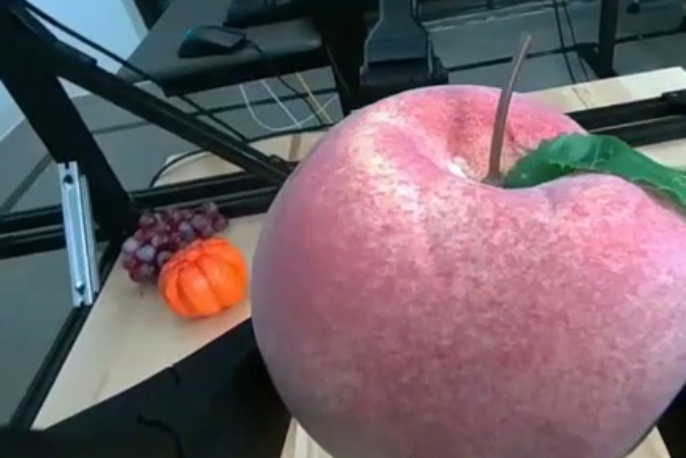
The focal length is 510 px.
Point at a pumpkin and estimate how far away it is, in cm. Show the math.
Location: (201, 276)
Edges: (165, 298), (243, 259)
Apparent size = sqrt((243 - 165)^2 + (298 - 259)^2) = 87 px
Real size: about 7.7 cm
Depth = focal length * real size / apparent size = 510 * 7.7 / 87 = 45.1 cm
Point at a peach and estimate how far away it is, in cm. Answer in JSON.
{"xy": [482, 289], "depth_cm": 6.6}
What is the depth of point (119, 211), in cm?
58.9
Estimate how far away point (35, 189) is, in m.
2.628
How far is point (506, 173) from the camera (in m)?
0.088
